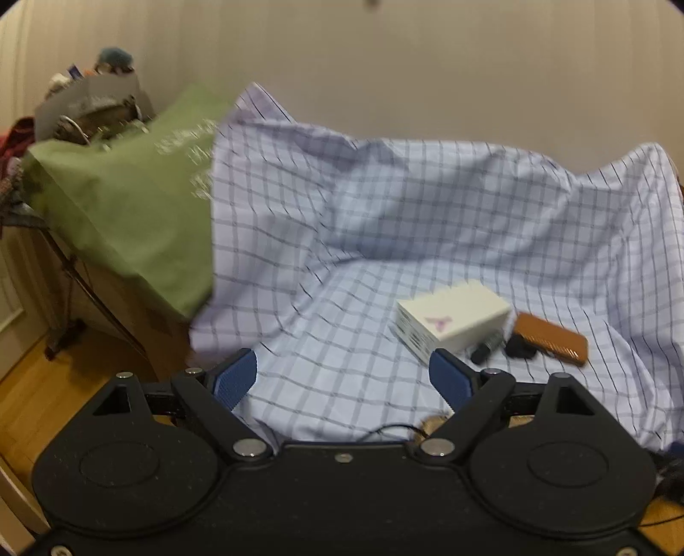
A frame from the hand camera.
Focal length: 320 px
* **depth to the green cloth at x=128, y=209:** 31 cm.
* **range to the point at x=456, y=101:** 55 cm.
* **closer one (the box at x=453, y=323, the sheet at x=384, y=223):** The box.
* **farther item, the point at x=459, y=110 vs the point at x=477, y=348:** The point at x=459, y=110.
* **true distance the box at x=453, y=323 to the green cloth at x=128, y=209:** 45 cm.
